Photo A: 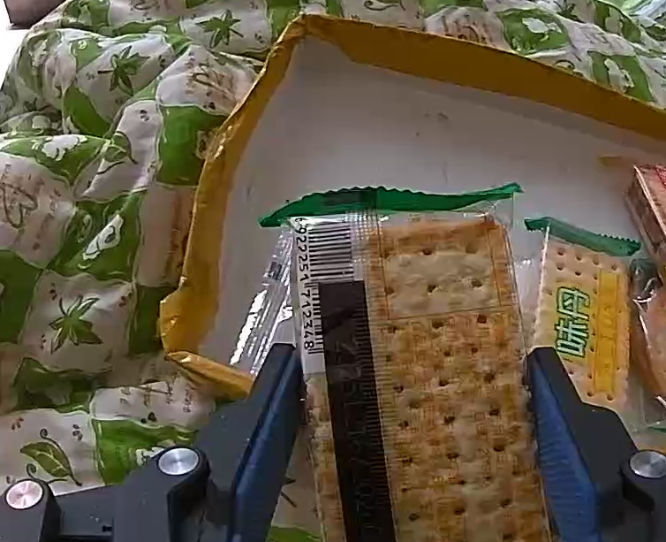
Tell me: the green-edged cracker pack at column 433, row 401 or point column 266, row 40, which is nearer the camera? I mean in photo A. The green-edged cracker pack at column 433, row 401.
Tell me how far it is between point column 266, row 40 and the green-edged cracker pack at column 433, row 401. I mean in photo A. 0.247 meters.
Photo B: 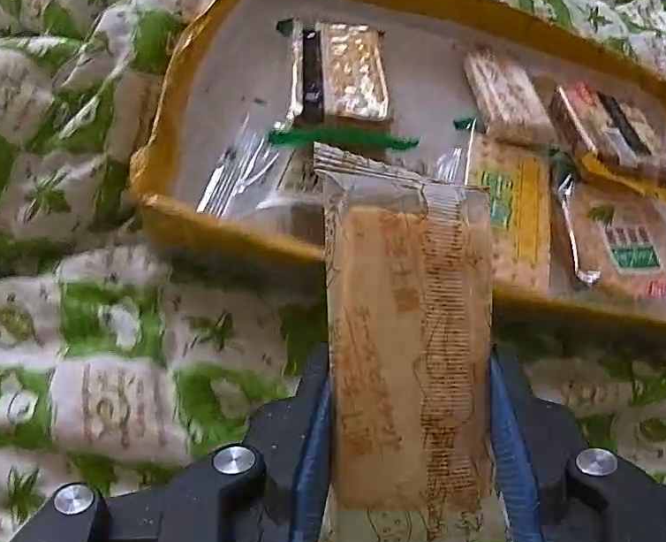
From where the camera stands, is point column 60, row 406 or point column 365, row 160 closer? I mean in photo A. Point column 60, row 406.
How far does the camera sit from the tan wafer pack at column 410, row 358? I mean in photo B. 0.109 meters.
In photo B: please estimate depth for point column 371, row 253 0.112 meters.
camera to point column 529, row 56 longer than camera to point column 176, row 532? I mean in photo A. Yep.
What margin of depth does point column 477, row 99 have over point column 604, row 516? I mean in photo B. 0.200 meters.
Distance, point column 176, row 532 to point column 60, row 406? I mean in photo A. 0.160 meters.
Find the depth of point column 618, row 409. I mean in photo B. 0.215 meters.
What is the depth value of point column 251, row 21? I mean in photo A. 0.288 meters.
